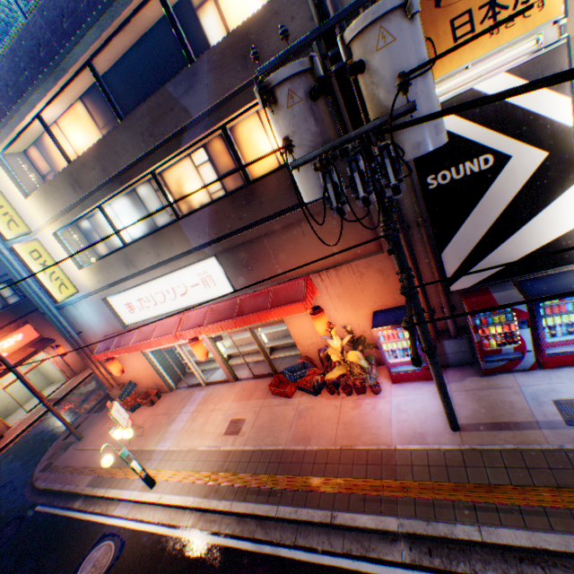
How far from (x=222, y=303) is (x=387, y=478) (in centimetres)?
673

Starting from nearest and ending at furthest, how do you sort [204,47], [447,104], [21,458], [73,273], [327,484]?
[447,104] < [327,484] < [204,47] < [73,273] < [21,458]

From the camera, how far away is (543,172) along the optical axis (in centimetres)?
575

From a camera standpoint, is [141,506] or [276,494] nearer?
[276,494]

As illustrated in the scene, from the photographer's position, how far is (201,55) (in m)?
7.63

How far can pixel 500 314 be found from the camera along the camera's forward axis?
22.4 ft

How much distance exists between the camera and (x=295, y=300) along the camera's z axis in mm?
8250

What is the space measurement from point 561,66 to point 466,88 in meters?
1.44

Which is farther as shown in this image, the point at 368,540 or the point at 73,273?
the point at 73,273

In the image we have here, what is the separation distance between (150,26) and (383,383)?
11820 mm

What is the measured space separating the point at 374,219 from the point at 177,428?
1045cm

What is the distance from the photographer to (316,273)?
28.0ft

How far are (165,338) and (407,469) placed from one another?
8.50 m

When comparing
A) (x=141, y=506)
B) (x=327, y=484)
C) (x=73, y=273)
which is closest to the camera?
(x=327, y=484)

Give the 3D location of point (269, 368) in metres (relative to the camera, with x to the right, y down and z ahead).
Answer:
(-0.73, 3.41, 12.05)

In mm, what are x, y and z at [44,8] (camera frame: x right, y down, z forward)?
(-6112, -7016, 7230)

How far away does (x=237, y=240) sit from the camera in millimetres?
8781

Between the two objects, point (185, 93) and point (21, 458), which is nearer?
point (185, 93)

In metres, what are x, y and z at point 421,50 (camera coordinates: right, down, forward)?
(1.49, -2.61, 3.17)

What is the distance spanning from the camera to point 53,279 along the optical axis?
1142 cm

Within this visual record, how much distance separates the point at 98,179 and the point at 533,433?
13271 mm

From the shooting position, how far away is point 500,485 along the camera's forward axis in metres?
5.38

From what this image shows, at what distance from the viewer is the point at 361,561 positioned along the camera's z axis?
545 cm
